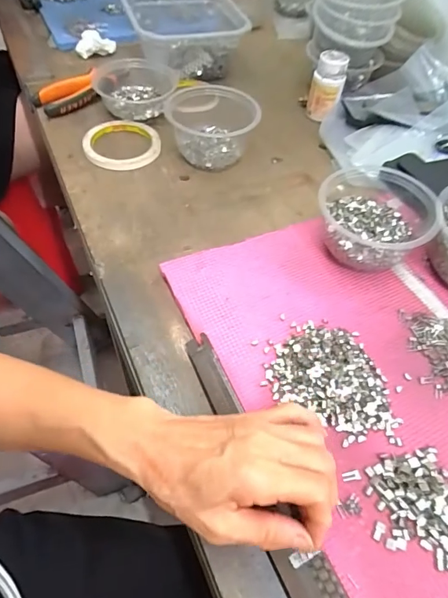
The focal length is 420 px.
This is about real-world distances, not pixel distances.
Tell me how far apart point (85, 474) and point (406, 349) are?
0.748 meters

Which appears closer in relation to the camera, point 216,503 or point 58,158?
point 216,503

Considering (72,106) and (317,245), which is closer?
(317,245)

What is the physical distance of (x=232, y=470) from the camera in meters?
0.245

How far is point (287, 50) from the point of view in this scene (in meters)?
0.699

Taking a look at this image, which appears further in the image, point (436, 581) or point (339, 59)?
point (339, 59)

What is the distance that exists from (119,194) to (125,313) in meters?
0.167

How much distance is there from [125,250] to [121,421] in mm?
215

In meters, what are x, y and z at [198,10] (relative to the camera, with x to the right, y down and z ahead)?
(-0.042, -0.485, 0.708)

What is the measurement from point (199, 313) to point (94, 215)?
18.2 centimetres

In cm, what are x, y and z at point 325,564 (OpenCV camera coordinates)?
(6.4, 16.9, 26.8)

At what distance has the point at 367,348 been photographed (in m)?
0.378

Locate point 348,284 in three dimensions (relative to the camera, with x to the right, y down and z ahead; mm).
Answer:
(127, -15, 428)

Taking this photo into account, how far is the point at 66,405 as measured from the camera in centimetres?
29.0

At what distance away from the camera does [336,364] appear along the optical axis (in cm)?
35.6

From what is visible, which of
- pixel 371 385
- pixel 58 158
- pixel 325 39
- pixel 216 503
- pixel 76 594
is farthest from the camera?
pixel 325 39

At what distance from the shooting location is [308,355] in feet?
1.185

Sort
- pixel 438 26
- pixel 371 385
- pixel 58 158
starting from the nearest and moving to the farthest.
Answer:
pixel 371 385
pixel 58 158
pixel 438 26

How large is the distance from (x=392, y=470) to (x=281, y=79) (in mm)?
586

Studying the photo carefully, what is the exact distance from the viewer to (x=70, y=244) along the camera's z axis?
1351mm

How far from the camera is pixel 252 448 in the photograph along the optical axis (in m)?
0.251

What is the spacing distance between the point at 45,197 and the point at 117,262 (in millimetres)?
861

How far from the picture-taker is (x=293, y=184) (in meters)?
0.531
